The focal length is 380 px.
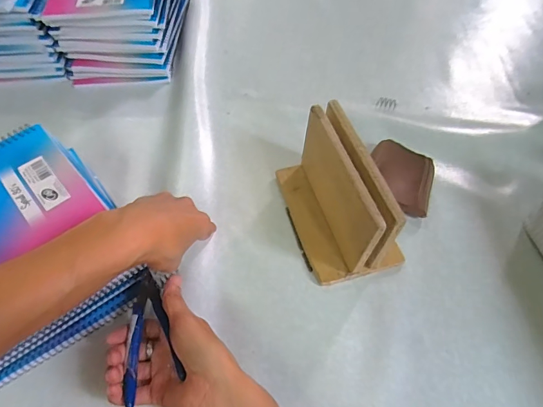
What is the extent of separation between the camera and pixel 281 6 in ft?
2.30

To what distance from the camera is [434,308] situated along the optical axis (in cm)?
40.4

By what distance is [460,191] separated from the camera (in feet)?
1.60

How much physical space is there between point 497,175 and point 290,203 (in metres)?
0.27

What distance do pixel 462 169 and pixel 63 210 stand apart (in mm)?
468

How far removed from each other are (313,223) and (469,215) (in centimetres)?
19.0

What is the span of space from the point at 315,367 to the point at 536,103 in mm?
500

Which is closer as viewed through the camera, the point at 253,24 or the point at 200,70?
the point at 200,70

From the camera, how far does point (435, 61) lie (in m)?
0.63

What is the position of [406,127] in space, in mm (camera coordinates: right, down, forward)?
(187, -105, 535)

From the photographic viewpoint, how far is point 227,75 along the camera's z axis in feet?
1.95

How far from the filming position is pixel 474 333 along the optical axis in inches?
15.49

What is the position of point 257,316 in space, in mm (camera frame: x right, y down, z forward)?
(-15, 117, 392)

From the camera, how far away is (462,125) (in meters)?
0.54

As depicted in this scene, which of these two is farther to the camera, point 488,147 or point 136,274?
point 488,147

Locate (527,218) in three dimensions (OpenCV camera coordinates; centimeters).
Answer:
(30.6, 1.8, 47.0)

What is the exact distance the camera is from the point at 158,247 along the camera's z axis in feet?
0.93

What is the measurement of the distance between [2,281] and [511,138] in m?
0.58

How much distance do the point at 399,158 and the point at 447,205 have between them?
81 mm

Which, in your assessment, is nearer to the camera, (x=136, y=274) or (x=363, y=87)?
(x=136, y=274)

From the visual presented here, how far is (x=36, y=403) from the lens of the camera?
34.0 cm

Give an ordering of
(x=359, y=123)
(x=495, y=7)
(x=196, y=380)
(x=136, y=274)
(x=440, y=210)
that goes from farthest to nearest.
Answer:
(x=495, y=7) > (x=359, y=123) > (x=440, y=210) > (x=136, y=274) > (x=196, y=380)

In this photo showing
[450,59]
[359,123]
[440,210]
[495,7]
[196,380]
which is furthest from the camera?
[495,7]
